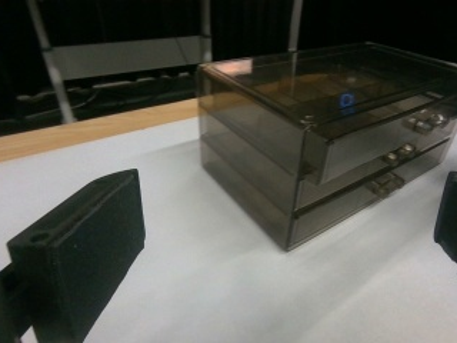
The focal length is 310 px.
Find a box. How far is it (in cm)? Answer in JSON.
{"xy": [329, 135], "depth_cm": 18.0}
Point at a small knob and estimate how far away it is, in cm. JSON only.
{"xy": [426, 122], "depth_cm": 23.5}
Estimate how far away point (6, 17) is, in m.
1.362
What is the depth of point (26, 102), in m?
1.755
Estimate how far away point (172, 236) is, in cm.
23.8
